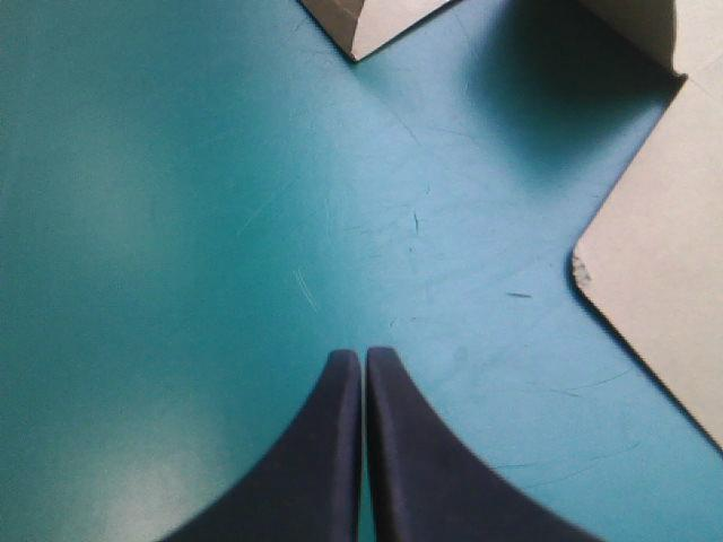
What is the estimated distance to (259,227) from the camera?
23.5 centimetres

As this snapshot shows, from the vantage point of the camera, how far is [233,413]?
21.3 centimetres

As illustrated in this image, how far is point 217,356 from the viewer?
220 mm

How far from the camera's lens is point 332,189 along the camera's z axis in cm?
23.8

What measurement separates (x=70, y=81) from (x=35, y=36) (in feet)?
0.112

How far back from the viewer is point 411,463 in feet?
0.246

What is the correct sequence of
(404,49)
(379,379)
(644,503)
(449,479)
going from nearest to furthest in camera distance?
(449,479) → (379,379) → (644,503) → (404,49)

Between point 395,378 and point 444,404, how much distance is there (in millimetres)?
117

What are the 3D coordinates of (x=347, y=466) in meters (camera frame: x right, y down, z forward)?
(-0.001, 0.030, 0.075)

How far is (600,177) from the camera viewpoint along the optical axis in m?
0.231

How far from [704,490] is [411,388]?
6.26 inches

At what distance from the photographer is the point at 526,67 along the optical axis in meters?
0.250

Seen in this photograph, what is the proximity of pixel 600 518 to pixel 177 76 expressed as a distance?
9.82 inches

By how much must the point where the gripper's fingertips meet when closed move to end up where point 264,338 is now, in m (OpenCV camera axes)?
(-0.038, 0.006, 0.101)

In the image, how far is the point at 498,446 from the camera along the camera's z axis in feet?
0.667

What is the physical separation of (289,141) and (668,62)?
16.7 centimetres

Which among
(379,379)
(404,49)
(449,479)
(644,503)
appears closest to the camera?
(449,479)

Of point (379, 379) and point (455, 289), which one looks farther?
point (455, 289)

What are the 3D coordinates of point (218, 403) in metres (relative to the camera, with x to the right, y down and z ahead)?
(-0.053, 0.061, 0.215)

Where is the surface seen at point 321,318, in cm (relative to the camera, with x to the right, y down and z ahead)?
(-1.4, 3.0, 22.2)

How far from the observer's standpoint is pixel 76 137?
0.255m

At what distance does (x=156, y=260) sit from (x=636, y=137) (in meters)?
0.207

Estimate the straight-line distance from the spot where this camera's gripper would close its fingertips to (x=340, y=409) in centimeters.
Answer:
3.1

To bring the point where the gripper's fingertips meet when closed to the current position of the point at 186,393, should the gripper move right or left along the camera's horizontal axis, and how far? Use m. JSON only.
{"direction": "left", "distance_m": 0.067}

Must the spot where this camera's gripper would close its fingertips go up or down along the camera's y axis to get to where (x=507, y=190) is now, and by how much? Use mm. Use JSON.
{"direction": "up", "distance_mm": 54}

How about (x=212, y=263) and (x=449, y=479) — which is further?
(x=212, y=263)

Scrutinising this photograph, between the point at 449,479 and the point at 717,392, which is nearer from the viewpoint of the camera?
the point at 449,479
